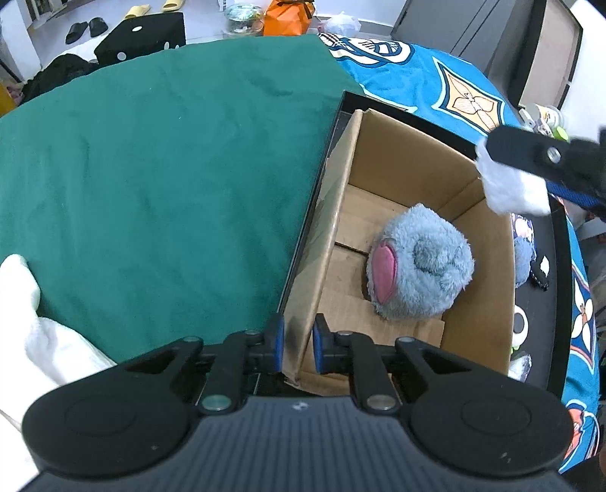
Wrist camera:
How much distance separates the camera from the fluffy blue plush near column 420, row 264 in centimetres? 19 centimeters
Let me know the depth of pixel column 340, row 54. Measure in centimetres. 36 centimeters
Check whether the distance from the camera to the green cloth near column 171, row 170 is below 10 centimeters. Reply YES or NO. NO
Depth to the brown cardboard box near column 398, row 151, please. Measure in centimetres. 22 centimeters
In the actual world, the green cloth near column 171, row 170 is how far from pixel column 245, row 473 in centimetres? 29 centimeters
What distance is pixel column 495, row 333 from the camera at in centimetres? 17 centimeters
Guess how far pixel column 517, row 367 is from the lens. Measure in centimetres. 22 centimeters
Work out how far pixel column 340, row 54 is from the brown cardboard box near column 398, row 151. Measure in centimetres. 27 centimeters
